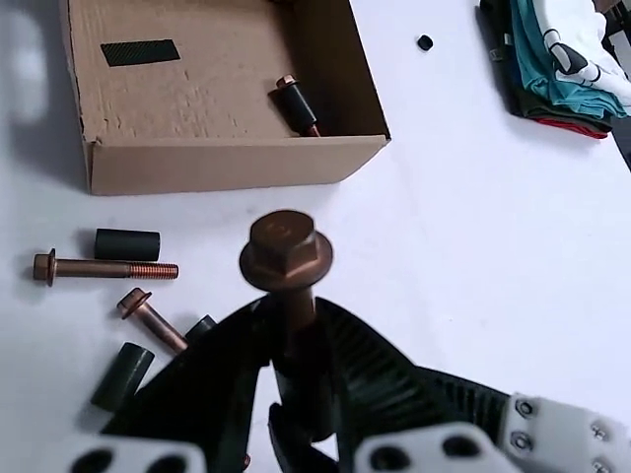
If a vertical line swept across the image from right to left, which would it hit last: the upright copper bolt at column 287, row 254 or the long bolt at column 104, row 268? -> The long bolt.
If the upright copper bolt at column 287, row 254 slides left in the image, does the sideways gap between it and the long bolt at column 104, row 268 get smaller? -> Yes.
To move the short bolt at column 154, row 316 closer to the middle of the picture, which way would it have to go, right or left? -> Right.
